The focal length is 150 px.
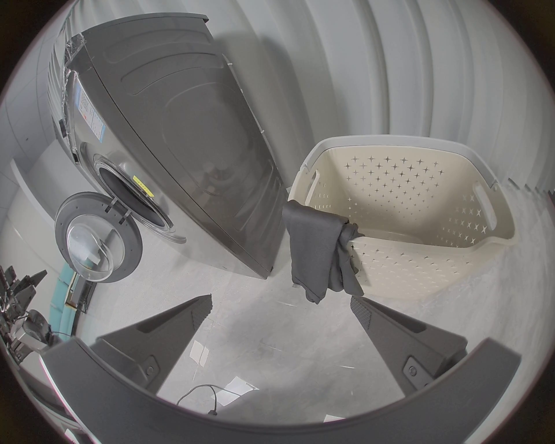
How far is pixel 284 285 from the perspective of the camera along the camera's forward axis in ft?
1.685

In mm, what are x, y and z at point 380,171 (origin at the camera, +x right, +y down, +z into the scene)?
(260, -127, 325)

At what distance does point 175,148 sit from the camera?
0.226 m

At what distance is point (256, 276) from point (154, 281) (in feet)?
2.744

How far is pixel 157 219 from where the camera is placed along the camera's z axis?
0.495 m

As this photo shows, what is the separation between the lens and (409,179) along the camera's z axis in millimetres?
297

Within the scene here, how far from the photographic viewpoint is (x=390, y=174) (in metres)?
0.315

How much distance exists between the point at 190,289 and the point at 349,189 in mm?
825

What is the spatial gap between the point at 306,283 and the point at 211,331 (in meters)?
0.476

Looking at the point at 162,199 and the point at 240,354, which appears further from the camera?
the point at 240,354

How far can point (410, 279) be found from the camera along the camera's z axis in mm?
229

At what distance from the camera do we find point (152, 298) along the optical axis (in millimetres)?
709

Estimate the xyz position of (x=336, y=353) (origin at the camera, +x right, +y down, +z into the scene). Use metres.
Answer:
(0.165, 0.369, 0.319)

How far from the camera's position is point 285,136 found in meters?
0.596

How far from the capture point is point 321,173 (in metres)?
0.356

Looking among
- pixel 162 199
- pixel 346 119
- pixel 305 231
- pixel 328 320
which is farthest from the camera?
pixel 346 119

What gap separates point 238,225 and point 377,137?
0.405m

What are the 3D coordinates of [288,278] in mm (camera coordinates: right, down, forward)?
(36, 207, 525)

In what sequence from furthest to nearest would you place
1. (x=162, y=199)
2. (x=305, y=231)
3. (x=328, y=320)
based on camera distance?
1. (x=328, y=320)
2. (x=162, y=199)
3. (x=305, y=231)

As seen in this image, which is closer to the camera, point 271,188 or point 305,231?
point 305,231

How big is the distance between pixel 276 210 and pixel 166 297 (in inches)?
31.24

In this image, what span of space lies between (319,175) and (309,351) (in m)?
0.492
